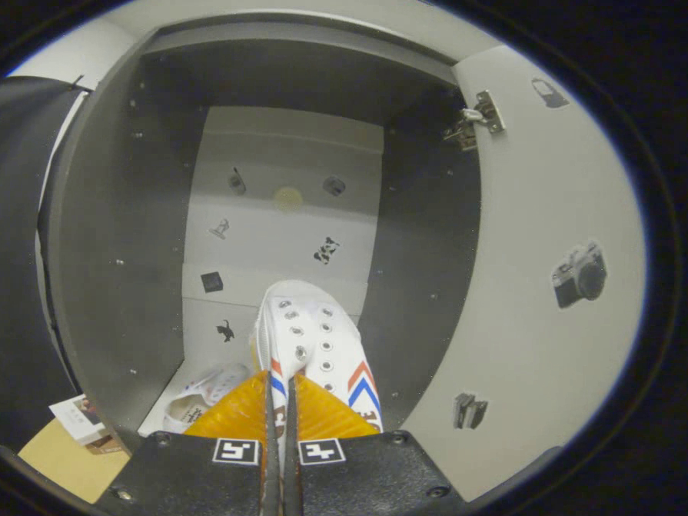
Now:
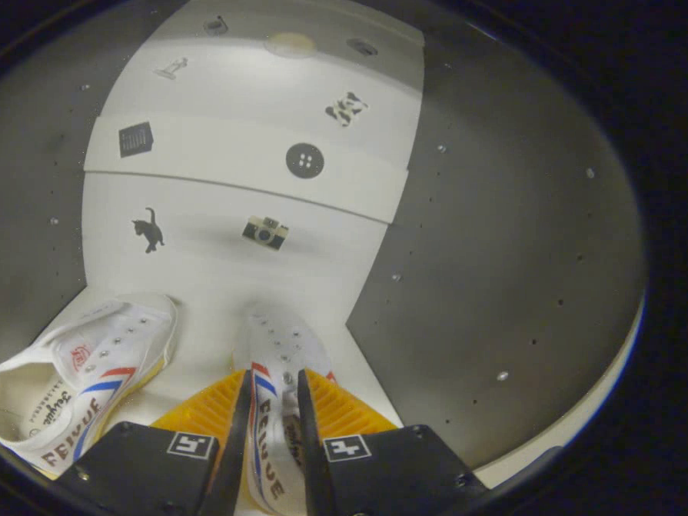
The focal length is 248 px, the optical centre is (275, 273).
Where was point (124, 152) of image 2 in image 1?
[206, 289]
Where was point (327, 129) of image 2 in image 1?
[315, 268]
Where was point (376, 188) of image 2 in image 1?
[348, 297]
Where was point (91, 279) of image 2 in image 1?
[190, 356]
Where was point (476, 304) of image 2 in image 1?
[390, 362]
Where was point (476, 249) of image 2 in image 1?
[391, 334]
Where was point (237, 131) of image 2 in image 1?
[268, 278]
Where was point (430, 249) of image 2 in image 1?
[375, 332]
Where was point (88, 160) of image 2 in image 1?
[183, 290]
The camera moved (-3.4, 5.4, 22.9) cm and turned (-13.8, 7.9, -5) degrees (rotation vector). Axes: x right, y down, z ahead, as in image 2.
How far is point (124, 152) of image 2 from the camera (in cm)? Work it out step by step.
In image 1: (206, 289)
Lens distortion: too large to triangulate
Depth by eye ≈ 18.0 cm
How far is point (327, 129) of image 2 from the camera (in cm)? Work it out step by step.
In image 1: (315, 268)
Lens distortion: too large to triangulate
Depth by eye ≈ 19.9 cm
